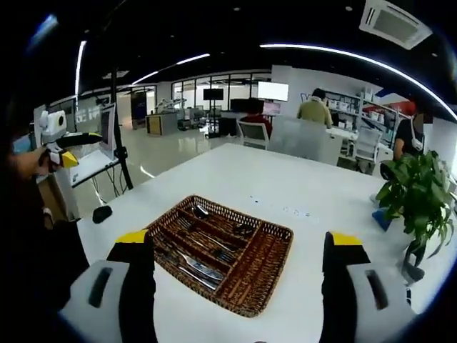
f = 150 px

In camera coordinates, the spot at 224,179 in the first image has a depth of 714 mm.
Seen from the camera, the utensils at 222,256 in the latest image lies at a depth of 327 mm.
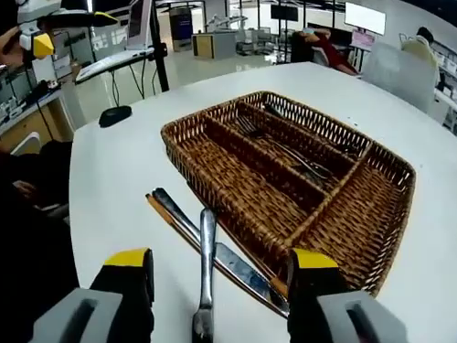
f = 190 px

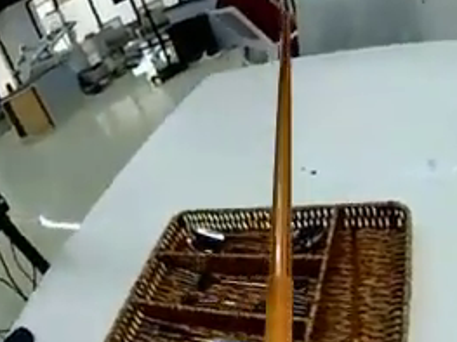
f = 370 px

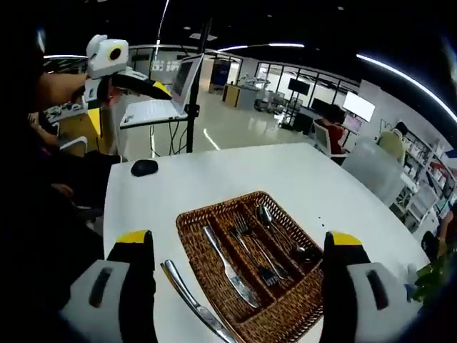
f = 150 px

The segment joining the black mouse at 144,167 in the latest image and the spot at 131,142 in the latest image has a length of 2299 mm.
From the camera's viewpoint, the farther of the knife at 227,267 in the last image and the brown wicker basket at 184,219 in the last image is the brown wicker basket.
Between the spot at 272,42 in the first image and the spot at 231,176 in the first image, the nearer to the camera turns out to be the spot at 231,176 in the first image.
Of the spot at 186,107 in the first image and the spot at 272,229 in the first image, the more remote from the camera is the spot at 186,107 in the first image.
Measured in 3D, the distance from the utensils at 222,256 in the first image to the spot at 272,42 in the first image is 4323 mm.
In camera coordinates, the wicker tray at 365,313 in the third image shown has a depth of 366 mm.
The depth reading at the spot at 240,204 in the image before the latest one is 622 mm.
